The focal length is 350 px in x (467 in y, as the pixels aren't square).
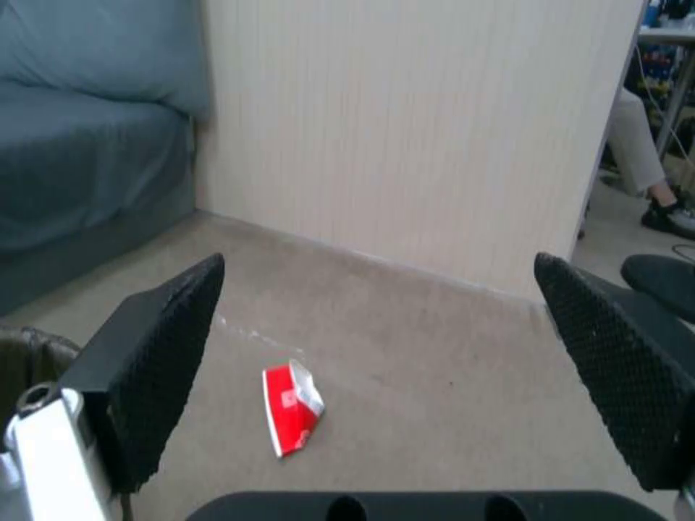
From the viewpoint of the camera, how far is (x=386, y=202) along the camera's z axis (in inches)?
43.12

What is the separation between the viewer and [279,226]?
1235 mm

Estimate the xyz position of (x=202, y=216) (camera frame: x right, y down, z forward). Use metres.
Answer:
(-0.520, -0.123, 1.257)

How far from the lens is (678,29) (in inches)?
75.36

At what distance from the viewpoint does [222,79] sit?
3.659 ft

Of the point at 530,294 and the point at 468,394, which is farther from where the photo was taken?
the point at 530,294

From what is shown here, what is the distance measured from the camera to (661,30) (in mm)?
1911

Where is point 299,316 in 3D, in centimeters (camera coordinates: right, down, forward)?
(-12.3, 10.1, 88.6)

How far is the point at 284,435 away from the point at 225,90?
34.16 inches

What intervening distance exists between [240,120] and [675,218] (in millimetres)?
2083

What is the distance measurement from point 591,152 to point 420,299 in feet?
1.703

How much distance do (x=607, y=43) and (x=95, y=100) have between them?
1.316 metres

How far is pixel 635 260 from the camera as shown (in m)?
1.309

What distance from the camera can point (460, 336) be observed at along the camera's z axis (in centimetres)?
90.7

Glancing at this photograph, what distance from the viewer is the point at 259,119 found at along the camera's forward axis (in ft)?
3.686

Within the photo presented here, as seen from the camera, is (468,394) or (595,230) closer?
(468,394)

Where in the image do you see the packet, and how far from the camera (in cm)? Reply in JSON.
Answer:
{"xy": [292, 409], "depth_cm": 62.9}

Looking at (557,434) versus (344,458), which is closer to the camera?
(344,458)
